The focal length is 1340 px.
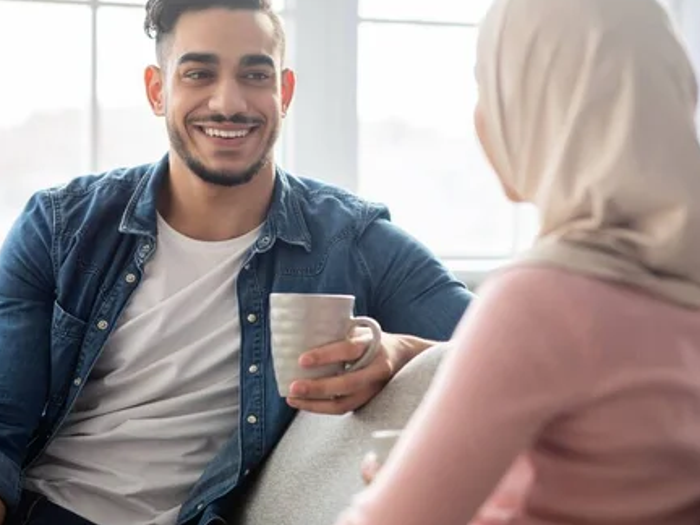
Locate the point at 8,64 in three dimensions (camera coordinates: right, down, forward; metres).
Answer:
(-0.78, -0.45, 3.05)

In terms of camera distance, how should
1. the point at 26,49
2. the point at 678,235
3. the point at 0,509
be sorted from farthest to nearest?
the point at 26,49 → the point at 0,509 → the point at 678,235

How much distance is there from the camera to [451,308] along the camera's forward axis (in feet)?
6.93

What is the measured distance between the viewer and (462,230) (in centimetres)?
350

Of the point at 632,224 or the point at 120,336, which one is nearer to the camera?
the point at 632,224

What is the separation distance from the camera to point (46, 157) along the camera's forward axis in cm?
309

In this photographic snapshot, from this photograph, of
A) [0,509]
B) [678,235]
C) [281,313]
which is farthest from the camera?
[0,509]

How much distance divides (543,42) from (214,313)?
3.92 feet

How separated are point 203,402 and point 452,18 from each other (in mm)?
1668

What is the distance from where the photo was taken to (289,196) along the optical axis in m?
2.25

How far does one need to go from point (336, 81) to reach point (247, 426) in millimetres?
1381

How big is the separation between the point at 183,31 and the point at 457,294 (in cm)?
66

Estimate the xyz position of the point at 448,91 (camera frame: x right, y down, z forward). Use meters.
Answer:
(0.25, -0.44, 3.45)

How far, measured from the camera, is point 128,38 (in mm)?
3120

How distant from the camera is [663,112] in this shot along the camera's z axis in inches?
40.5

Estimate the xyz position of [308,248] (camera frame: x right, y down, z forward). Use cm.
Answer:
(-7, -2, 218)

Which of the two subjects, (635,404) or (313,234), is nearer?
(635,404)

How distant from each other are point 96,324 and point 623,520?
4.04ft

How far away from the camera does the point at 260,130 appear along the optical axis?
226 cm

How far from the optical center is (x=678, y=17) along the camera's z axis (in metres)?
3.59

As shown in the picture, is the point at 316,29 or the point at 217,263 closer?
the point at 217,263

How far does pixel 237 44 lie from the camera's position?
7.44 ft

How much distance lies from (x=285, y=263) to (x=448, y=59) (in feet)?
4.70
